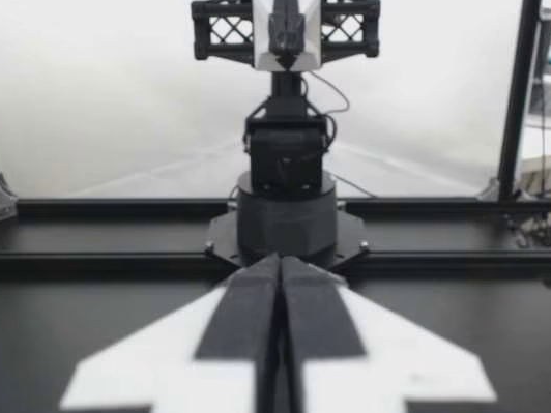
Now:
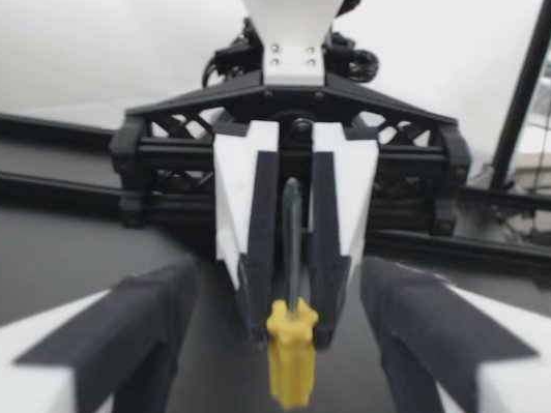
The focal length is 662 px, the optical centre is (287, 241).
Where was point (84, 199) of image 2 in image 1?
[140, 265]
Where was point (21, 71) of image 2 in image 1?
[71, 159]
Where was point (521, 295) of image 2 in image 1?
[532, 297]
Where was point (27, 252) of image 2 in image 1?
[100, 319]
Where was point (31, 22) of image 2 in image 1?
[75, 116]
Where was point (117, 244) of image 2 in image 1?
[173, 302]
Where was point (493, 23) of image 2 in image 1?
[478, 52]
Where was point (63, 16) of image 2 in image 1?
[101, 107]
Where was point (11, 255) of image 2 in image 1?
[88, 323]
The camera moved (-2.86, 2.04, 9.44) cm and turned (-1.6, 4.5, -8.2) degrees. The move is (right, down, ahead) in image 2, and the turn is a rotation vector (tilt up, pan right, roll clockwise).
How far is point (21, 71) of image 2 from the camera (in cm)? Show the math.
Same point in image 1: (71, 159)
Lens distortion: small
With the camera's turn undone = (71, 159) rotated by (1.6, -4.5, 8.2) degrees = (27, 103)
Shift in y = 103 − 71 = 32 px
Pixels from centre = 103 − 241 = -138 px
Depth = (focal length × move down − pixels from centre × move ahead) ÷ shift = (662 × 2.04 − (-138) × 9.44) ÷ 32 = (1350.48 − (-1302.72)) ÷ 32 = 2653.2 ÷ 32 = 82.9 cm
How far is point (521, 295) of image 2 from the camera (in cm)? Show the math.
Same point in image 1: (532, 297)
Lens distortion: small
With the camera's turn undone = (532, 297) rotated by (1.6, -4.5, 8.2) degrees = (465, 307)
Shift in x = 465 − 521 = -56 px
Pixels from centre = 465 − 287 = 178 px
Depth = (focal length × move right − pixels from centre × move ahead) ÷ shift = (662 × (-2.86) − 178 × 9.44) ÷ (-56) = (-1893.32 − 1680.32) ÷ (-56) = -3573.64 ÷ (-56) = 63.8 cm
